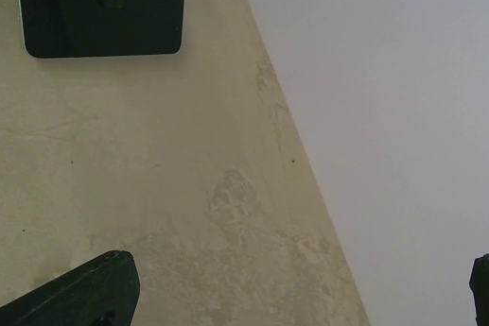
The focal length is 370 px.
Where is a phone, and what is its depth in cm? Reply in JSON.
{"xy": [66, 23], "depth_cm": 31.5}
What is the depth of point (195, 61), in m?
0.48
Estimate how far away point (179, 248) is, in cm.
37.1
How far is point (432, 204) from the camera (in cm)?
50.7
